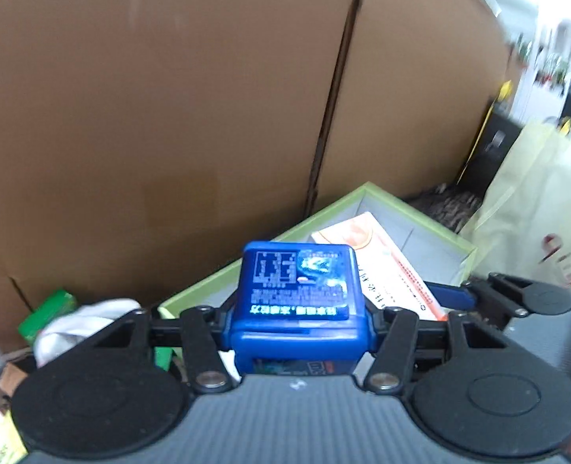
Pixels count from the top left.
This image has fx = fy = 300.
What's the additional depth of point x=195, y=274 compared with point x=60, y=183? I need it in cm.
14.3 cm
What's the depth of point x=178, y=89 in this frame? I need it in cm.
18.5 cm
please estimate depth for point x=288, y=278
I need it in cm.
11.9 cm
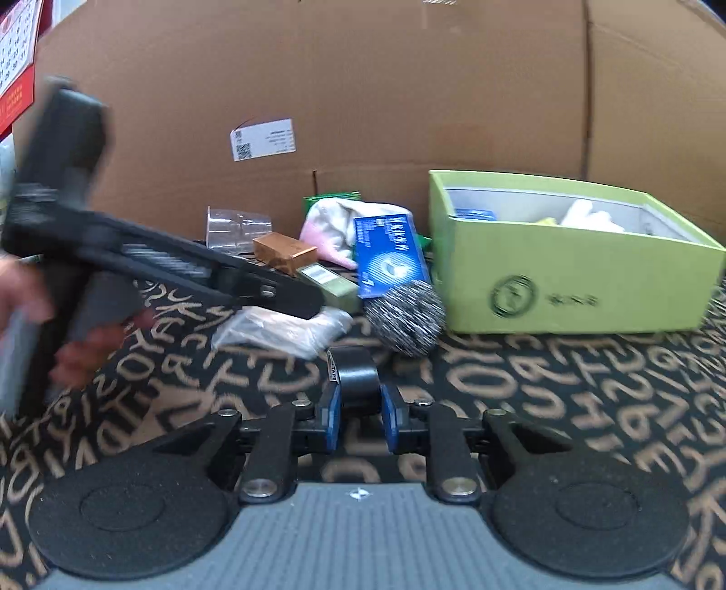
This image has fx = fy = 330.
What's the depth of point x=233, y=157 in this frame? I need it in cm.
36.1 cm
please estimate depth for point x=270, y=47
I need it in cm.
28.6 cm
